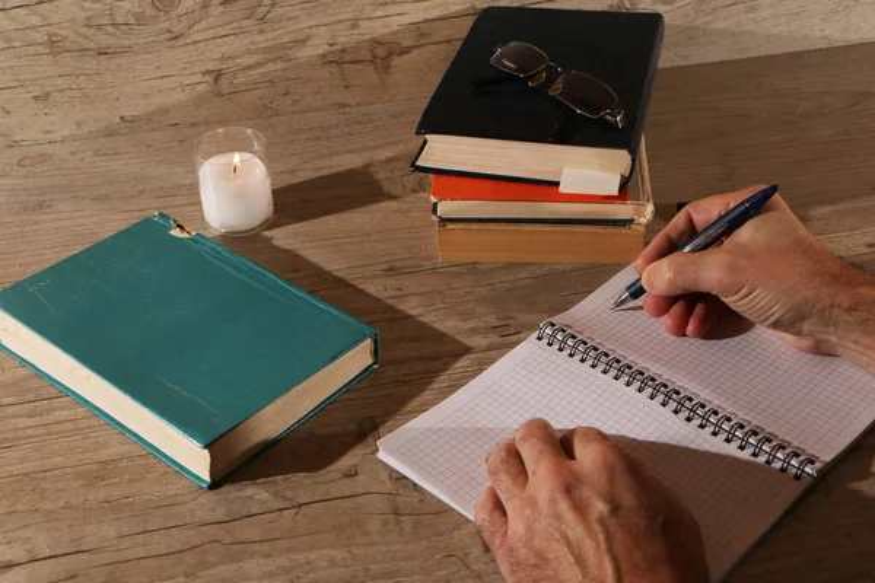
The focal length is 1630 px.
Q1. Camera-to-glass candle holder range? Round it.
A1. About 43 inches.

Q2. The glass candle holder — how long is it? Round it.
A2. About 3 inches.

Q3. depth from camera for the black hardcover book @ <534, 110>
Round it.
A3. About 43 inches.

